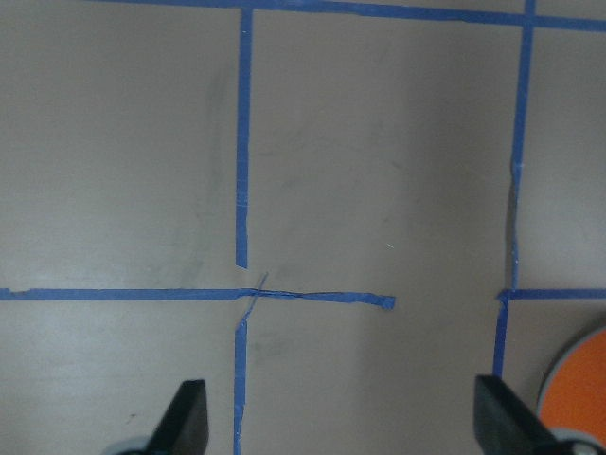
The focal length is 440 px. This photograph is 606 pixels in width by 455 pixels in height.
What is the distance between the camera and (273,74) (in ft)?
1.183

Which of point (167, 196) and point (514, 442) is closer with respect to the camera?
point (514, 442)

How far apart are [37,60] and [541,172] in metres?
0.431

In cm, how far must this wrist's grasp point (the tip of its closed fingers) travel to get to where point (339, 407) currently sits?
26.3

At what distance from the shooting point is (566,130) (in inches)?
15.31

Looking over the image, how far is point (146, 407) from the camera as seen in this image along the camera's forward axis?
0.385 metres

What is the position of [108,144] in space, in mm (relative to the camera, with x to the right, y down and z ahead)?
(-159, -68, 356)

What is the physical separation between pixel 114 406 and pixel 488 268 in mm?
353

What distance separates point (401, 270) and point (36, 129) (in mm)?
325

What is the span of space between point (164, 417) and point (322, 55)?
1.031 feet

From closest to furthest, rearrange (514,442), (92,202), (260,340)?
(514,442) < (92,202) < (260,340)

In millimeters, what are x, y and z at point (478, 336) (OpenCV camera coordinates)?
(161, 98, 404)

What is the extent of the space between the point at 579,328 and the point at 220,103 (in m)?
0.386

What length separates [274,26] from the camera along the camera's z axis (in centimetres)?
35.6

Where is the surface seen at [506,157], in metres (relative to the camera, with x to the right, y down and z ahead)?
(0.178, -0.063, 0.387)

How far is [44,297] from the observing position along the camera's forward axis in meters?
0.366

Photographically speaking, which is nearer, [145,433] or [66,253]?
[66,253]

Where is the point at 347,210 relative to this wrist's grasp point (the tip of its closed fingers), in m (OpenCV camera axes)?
(0.025, -0.073, 0.220)

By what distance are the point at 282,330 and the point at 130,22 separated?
28.2 cm

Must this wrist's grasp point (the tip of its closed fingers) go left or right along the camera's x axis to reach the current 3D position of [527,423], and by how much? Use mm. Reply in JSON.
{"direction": "right", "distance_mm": 46}

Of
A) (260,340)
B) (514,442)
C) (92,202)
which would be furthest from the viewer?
(260,340)

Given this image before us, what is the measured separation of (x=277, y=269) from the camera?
38.1cm

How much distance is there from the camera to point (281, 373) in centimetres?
39.2

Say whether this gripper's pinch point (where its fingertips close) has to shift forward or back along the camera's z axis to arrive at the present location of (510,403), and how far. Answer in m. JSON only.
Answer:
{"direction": "back", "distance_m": 0.037}

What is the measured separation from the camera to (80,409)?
0.380 meters

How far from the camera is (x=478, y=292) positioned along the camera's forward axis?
1.311ft
